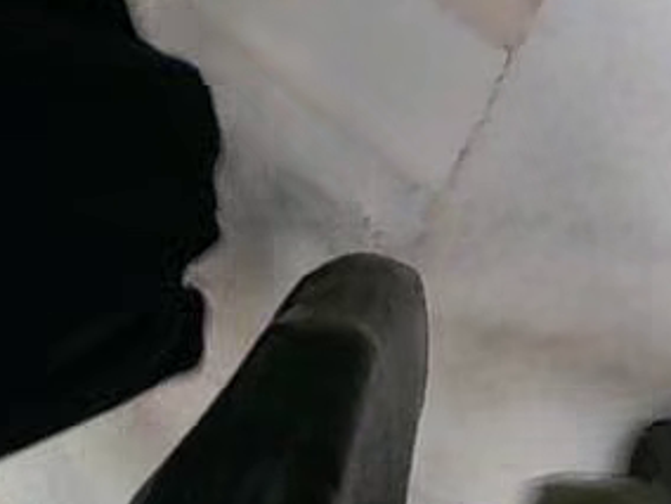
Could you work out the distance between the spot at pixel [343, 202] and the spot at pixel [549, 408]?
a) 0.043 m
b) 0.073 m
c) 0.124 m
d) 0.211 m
d) 0.211 m
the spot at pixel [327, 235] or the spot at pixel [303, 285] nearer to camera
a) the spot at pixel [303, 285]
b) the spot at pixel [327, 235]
a) the spot at pixel [303, 285]
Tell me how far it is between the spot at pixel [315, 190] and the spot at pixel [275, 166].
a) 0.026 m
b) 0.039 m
b) 0.039 m
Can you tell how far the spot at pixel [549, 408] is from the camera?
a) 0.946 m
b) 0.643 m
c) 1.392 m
b) 0.643 m
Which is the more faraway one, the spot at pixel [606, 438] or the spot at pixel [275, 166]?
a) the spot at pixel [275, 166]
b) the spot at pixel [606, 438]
a) the spot at pixel [275, 166]
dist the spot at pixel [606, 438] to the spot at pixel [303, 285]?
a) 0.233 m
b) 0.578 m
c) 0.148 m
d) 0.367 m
b) 0.578 m
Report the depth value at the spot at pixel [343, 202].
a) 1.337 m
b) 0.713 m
b) 0.713 m
